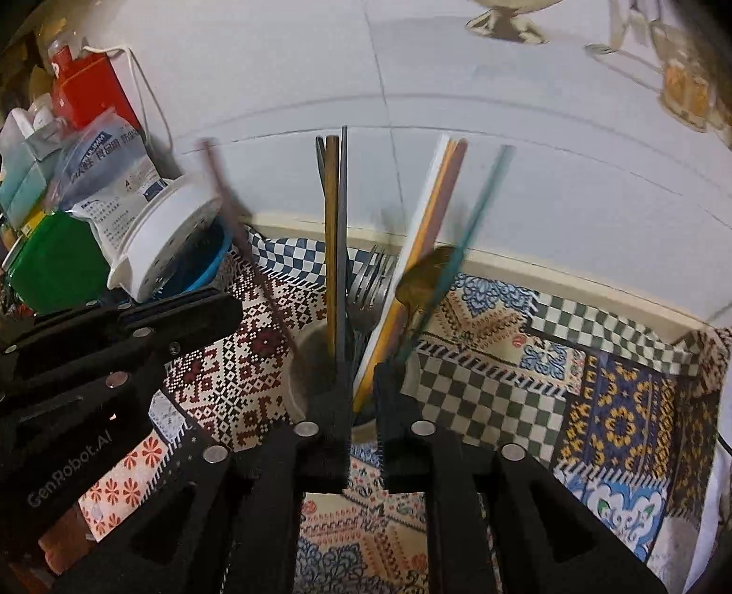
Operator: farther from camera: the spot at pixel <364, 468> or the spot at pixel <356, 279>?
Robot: The spot at pixel <356, 279>.
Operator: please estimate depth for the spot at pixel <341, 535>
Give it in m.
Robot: Approx. 0.180 m.
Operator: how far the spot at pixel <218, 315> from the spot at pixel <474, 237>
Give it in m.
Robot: Approx. 0.239 m.
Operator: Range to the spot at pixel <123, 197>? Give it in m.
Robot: Approx. 0.251 m.
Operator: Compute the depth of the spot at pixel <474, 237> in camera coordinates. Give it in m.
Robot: Approx. 0.269 m.
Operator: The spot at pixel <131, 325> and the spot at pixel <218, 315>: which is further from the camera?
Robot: The spot at pixel <218, 315>.
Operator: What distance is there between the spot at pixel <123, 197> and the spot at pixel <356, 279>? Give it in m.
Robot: Approx. 0.317 m.
